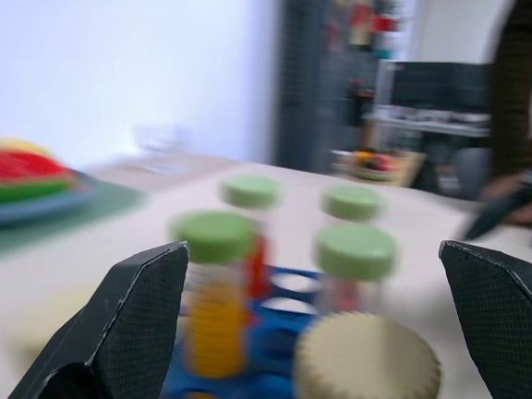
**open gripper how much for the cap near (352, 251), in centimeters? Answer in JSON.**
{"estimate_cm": 3.3}

